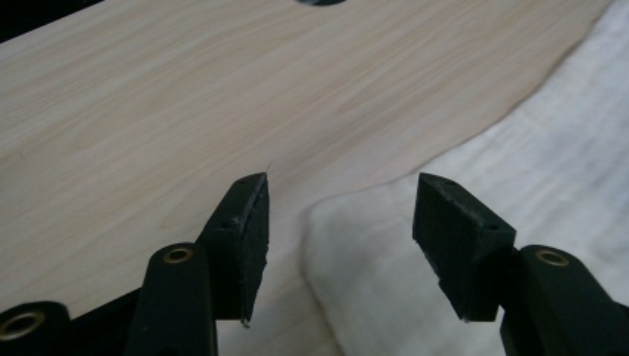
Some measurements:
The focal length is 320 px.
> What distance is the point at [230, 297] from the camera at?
Looks like 2.9 inches.
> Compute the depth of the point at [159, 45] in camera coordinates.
Looks like 7.7 inches.
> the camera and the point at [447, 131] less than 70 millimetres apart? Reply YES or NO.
NO
